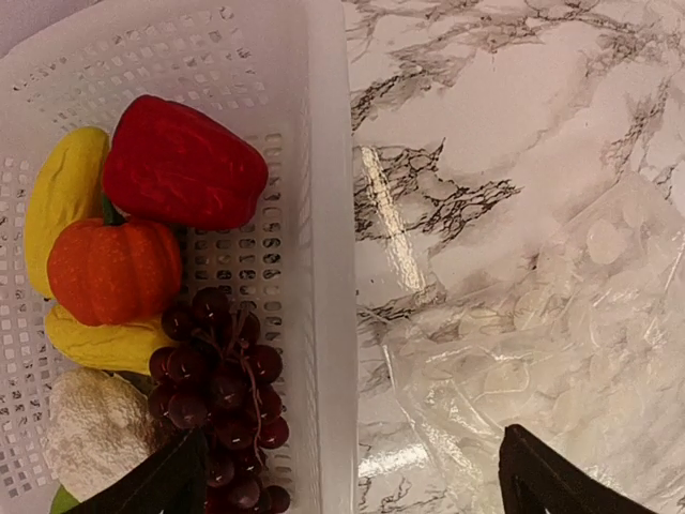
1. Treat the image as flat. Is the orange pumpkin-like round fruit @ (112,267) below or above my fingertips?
Above
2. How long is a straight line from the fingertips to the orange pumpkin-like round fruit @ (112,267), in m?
0.135 metres
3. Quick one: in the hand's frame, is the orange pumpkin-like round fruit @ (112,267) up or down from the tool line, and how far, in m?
Up: 0.025 metres
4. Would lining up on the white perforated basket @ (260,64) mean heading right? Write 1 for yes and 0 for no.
0
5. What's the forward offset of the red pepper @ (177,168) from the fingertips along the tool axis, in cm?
10.1 centimetres
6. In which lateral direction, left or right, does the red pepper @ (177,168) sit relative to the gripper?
Left
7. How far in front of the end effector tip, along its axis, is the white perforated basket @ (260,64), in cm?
13.0 centimetres
